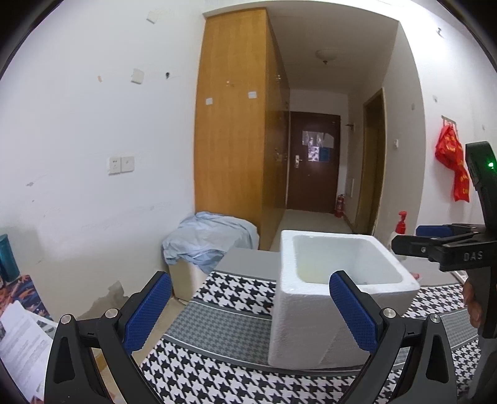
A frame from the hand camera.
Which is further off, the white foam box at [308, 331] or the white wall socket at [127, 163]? white wall socket
